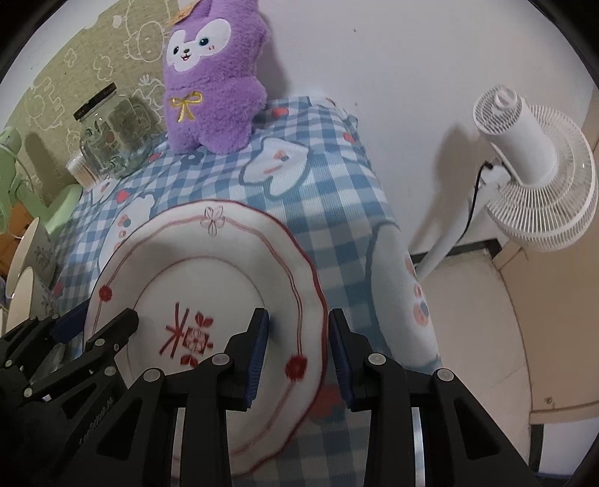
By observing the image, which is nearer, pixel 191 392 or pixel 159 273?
pixel 191 392

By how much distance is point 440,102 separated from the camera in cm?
29.5

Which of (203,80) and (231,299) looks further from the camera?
(203,80)

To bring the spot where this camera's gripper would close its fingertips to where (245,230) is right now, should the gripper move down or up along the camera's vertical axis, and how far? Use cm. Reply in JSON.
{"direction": "up", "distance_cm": 5.3}

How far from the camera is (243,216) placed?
0.14 metres

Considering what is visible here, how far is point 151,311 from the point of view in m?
0.14

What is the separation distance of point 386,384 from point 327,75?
37.5cm

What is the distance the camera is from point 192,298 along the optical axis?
14.4cm

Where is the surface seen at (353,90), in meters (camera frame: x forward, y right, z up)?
(0.289, 0.089, 0.267)

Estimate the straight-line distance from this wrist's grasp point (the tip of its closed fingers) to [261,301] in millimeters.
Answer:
25

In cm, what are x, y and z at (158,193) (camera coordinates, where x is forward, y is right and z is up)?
(21.7, -15.4, 7.1)

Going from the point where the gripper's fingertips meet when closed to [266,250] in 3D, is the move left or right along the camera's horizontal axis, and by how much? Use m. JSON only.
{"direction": "left", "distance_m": 0.019}

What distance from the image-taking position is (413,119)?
33.6 centimetres

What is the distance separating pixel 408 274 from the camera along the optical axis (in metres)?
0.14

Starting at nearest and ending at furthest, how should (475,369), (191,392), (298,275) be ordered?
(191,392), (298,275), (475,369)

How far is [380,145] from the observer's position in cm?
39.0

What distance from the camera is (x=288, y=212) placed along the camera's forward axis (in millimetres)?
175

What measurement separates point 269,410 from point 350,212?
0.14 metres

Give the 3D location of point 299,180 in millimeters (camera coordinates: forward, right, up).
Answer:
(183, 1, 64)

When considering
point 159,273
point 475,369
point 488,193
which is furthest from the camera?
point 475,369

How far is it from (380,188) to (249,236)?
11.5 centimetres

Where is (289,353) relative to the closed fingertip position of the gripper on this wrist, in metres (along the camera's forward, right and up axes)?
(-0.024, -0.005, -0.010)

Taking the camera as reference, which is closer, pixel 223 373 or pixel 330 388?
pixel 223 373

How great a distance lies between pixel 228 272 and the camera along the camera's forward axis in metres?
0.15

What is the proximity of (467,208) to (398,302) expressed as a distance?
0.34 meters

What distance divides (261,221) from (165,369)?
0.380 feet

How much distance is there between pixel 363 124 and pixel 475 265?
0.94 meters
